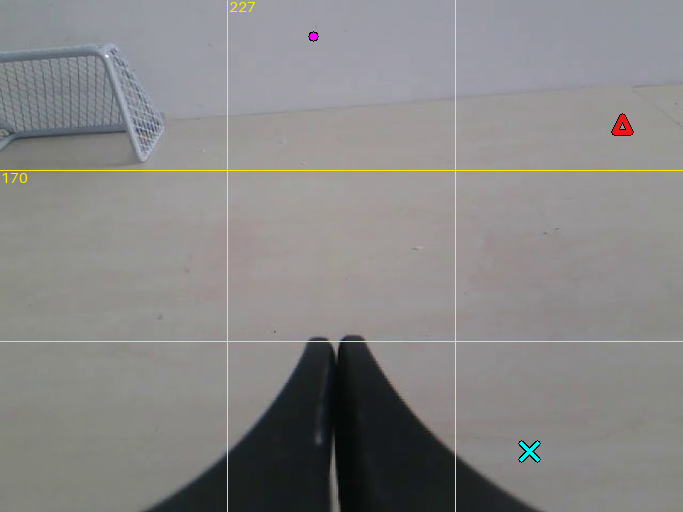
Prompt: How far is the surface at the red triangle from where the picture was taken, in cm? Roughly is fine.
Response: 57 centimetres

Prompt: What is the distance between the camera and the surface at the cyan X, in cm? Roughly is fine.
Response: 27 centimetres

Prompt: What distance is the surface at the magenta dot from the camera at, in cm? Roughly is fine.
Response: 63 centimetres

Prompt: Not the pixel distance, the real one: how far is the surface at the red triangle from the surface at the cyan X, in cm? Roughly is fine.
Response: 43 centimetres

